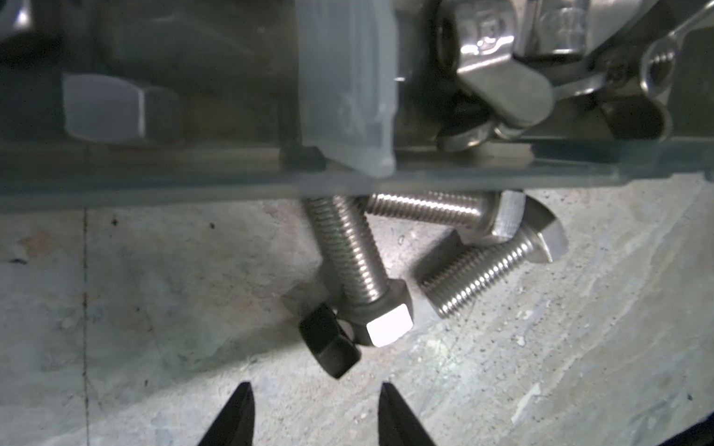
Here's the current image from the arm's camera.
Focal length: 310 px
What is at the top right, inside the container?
It is a jumble of shiny metal hardware pieces.
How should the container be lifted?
Keep it level and lift it slowly so the loose metal parts inside don't spill.
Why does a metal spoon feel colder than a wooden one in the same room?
Metal conducts heat away from your hand faster than wood does.
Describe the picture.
A see-through container holding metal hardware sits above a few hex-head bolts on a worn, pale surface, with dark gripper tips at the bottom edge.
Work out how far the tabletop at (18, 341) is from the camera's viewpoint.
0.080 m
